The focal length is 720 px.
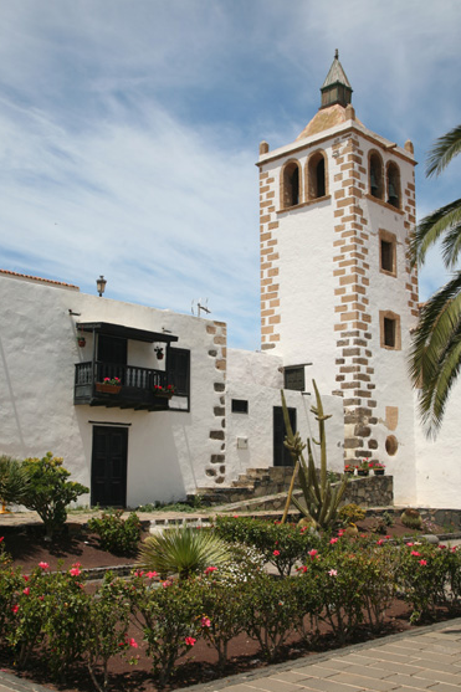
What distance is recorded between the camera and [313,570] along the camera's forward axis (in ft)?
23.9

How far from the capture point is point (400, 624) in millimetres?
8136

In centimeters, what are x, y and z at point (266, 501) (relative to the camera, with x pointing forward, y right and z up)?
(1756, 89, -384)

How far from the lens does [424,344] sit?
29.1 feet

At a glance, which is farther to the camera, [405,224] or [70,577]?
[405,224]

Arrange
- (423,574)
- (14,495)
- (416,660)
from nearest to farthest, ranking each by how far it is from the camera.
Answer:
(416,660)
(423,574)
(14,495)

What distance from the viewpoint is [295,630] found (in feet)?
23.5

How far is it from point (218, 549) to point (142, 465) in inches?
344

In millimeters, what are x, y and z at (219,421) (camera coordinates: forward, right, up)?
(19432, -304, -2068)

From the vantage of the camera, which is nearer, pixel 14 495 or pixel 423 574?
pixel 423 574

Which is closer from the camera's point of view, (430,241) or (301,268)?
(430,241)

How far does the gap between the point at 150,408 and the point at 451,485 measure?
1116 centimetres

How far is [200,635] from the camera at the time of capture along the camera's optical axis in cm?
588

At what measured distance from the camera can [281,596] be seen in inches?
254

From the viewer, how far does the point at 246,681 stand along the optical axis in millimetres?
5742

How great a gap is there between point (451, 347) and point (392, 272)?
53.5ft

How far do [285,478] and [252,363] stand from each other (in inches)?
174

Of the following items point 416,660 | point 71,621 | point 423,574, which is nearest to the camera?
point 71,621

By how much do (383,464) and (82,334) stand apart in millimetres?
11290

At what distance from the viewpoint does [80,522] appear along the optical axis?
1256 centimetres

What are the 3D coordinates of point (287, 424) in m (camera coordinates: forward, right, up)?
(14.34, 1.15, -1.58)

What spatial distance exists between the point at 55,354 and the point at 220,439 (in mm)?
5546

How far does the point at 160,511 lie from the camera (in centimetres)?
1671
